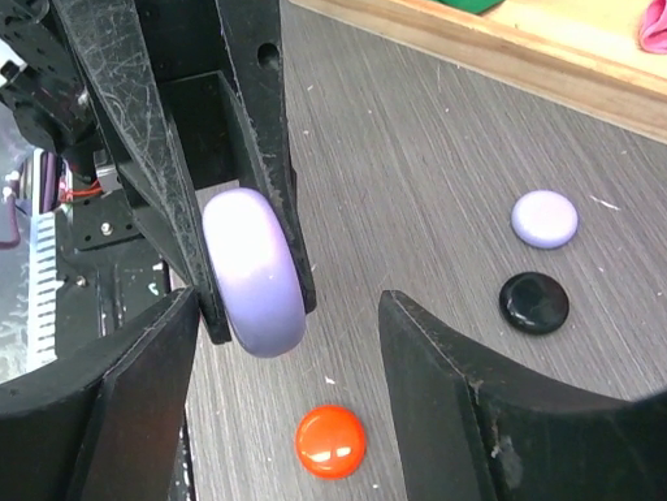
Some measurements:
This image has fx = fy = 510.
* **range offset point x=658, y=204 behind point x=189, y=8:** 27.1 centimeters
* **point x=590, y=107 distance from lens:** 46.8 centimeters
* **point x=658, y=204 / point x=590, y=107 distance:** 10.3 centimeters
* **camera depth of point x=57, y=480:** 6.2 centimeters
